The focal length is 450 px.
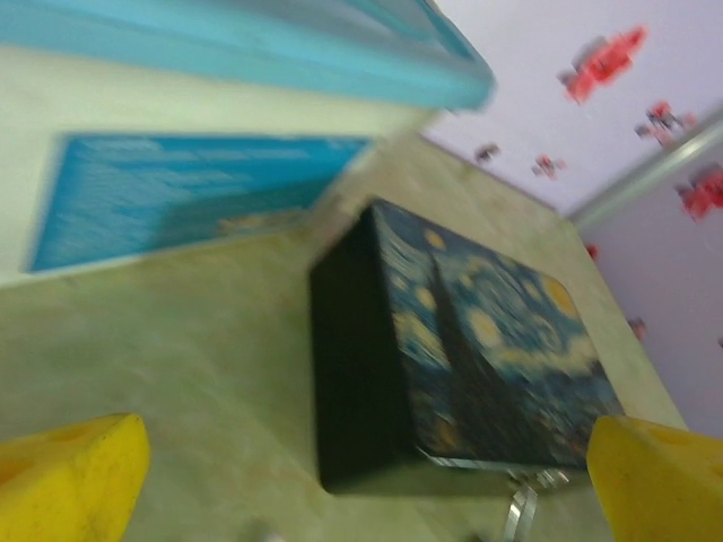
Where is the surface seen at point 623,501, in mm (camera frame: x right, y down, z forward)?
(49, 44, 83)

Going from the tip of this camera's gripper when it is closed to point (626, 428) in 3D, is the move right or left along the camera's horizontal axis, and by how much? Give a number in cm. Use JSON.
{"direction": "right", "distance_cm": 4.8}

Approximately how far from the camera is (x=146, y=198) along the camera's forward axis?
20.8 centimetres

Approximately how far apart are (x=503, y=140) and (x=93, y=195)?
649 millimetres

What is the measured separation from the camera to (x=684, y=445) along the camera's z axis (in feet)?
0.25

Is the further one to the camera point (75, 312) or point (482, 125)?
point (482, 125)

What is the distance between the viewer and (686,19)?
59.1 centimetres

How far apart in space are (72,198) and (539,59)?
609 millimetres

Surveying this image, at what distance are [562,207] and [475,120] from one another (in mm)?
340

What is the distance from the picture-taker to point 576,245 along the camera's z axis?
0.81 metres

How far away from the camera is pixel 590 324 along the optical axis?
0.64 m

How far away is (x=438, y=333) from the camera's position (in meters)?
0.27

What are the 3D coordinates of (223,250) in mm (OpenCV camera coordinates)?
(-98, -15, 315)

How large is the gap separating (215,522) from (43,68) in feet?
0.67

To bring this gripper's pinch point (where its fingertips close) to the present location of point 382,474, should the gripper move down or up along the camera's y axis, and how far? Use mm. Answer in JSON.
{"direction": "down", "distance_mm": 77}

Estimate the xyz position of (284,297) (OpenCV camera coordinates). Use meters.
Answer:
(-0.057, 0.020, 0.325)

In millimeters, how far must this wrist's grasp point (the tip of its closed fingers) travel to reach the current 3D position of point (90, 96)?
124

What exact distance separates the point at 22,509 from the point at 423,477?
21.0 centimetres

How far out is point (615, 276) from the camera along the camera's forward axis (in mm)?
845

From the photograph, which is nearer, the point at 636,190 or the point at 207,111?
the point at 207,111

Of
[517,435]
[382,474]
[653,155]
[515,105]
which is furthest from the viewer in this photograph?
[653,155]

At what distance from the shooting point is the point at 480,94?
0.27 meters

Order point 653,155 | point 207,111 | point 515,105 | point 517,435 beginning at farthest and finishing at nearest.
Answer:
point 653,155 > point 515,105 > point 517,435 > point 207,111

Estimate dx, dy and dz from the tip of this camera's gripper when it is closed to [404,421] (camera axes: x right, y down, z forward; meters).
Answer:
(0.020, 0.044, 0.122)

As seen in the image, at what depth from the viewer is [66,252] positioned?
21.3 cm

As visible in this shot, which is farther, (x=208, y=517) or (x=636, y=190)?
(x=636, y=190)

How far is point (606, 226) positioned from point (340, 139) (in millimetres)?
800
